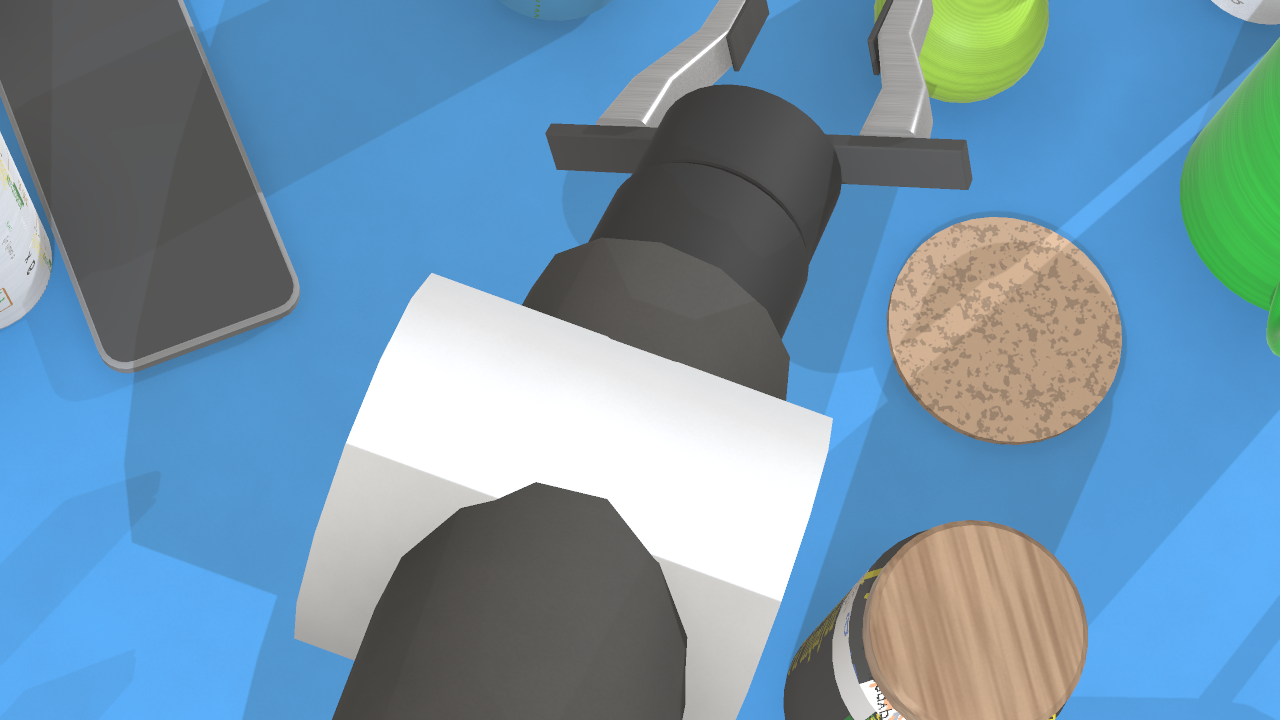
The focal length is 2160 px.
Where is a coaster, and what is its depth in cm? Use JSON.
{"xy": [1004, 330], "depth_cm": 79.3}
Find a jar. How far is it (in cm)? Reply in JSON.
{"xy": [947, 634], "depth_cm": 60.9}
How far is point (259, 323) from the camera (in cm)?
76.6
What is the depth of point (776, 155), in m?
0.615
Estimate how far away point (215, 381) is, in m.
0.763
